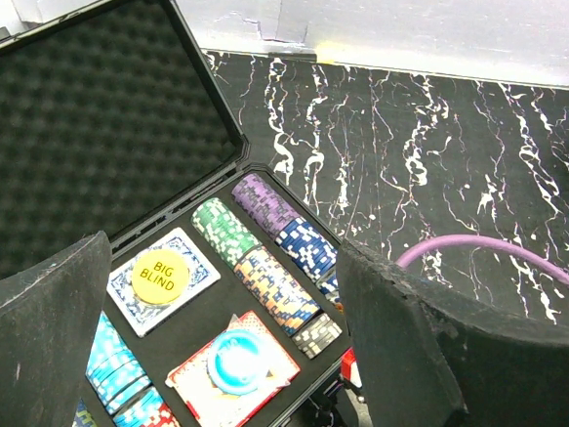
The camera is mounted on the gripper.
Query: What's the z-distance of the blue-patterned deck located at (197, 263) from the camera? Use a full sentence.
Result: The depth of the blue-patterned deck located at (197, 263) is 39.9 centimetres.
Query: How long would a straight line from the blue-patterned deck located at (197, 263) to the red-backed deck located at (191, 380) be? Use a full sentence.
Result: The red-backed deck located at (191, 380) lies at a distance from the blue-patterned deck located at (197, 263) of about 10.3 centimetres.
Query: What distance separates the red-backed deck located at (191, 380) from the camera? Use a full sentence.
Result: The red-backed deck located at (191, 380) sits 34.3 centimetres from the camera.
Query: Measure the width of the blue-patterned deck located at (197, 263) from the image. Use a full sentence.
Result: Edge to edge, the blue-patterned deck located at (197, 263) spans 6.1 centimetres.
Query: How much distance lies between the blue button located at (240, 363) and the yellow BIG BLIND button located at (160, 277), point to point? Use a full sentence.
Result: The segment joining the blue button located at (240, 363) and the yellow BIG BLIND button located at (160, 277) has a length of 10.1 centimetres.
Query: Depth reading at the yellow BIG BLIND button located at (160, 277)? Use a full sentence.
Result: The yellow BIG BLIND button located at (160, 277) is at a depth of 37.4 centimetres.
